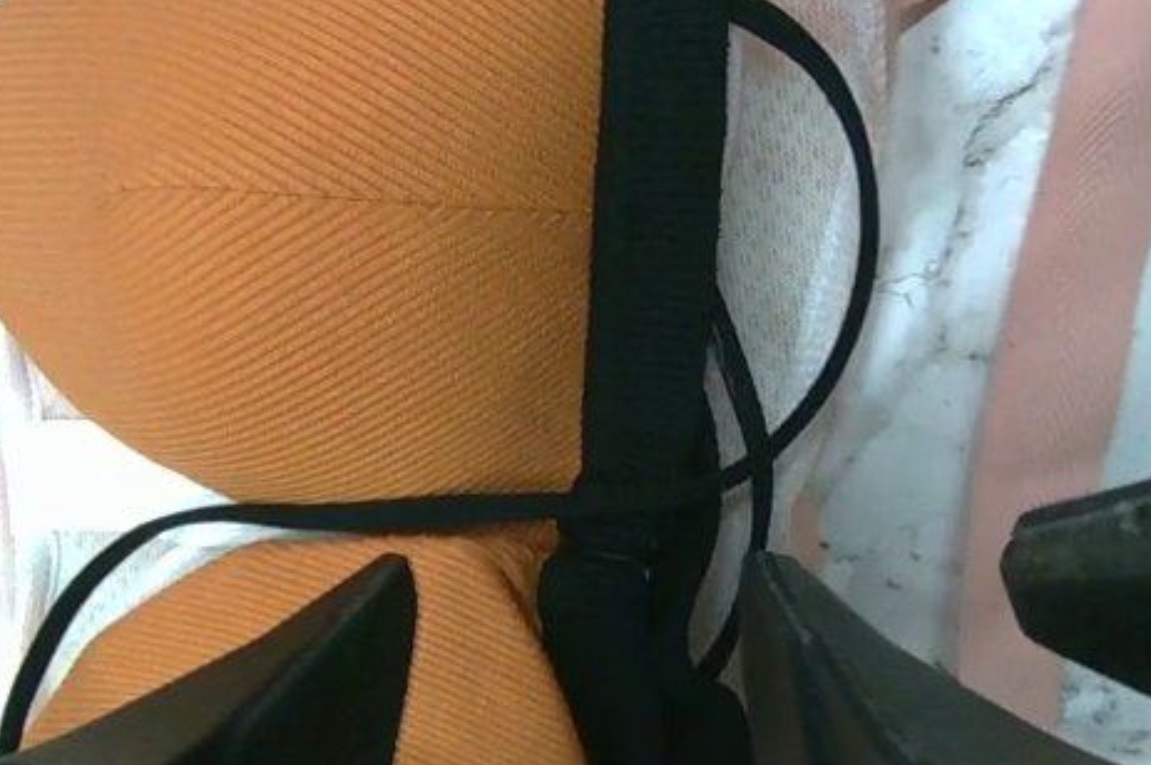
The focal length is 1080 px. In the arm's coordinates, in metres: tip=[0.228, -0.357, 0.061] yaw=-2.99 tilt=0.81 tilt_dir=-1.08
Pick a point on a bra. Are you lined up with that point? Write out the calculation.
Bra: pixel (287, 202)
Going straight down, the gripper lands at: (619, 546)
Offset right in the picture ~ -0.041 m
Offset up in the picture ~ 0.052 m
Picture right, in the arm's axes = (cos(yaw), sin(yaw)) = (cos(-2.99), sin(-2.99)) = (-0.989, -0.151)
Picture up, in the arm's axes = (-sin(yaw), cos(yaw)) = (0.151, -0.989)
Move = offset right * picture right + offset up * picture up = -0.041 * (-0.989, -0.151) + 0.052 * (0.151, -0.989) = (0.048, -0.045) m
Goal = tip + move = (0.228, -0.357) + (0.048, -0.045) = (0.276, -0.402) m
Distance to move = sqrt(0.048**2 + (-0.045)**2) = 0.066 m
Lined up (within 0.02 m)? 0.066 >= 0.02, so no
